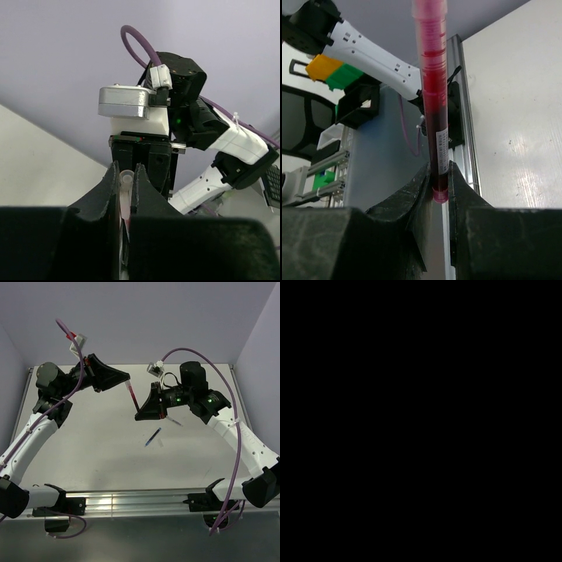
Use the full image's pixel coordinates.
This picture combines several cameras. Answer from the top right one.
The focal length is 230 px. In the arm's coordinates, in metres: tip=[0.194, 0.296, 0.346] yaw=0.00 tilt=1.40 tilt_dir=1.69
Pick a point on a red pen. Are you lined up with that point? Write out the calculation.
Red pen: at (434, 99)
Spot straight below the gripper: (555, 225)
Offset right in the image: about 0.038 m (measured in the arm's xy plane; from this camera angle, the point appears left of the landing spot)
Offset up in the image: about 0.001 m
Image right, in the arm's axes = (cos(yaw), sin(yaw)) = (cos(0.00), sin(0.00)) = (1.000, 0.000)
Image up, in the arm's axes = (-sin(yaw), cos(yaw)) = (0.000, 1.000)
Move = offset right * image right + offset up * image up = 0.038 * (1.000, 0.000) + 0.001 * (0.000, 1.000) = (0.038, 0.001) m
Goal = tip + move = (0.194, 0.296) + (0.038, 0.001) = (0.232, 0.297) m
Distance to move = sqrt(0.038^2 + 0.001^2) = 0.038 m
Lined up (within 0.02 m)? 0.038 >= 0.02, so no
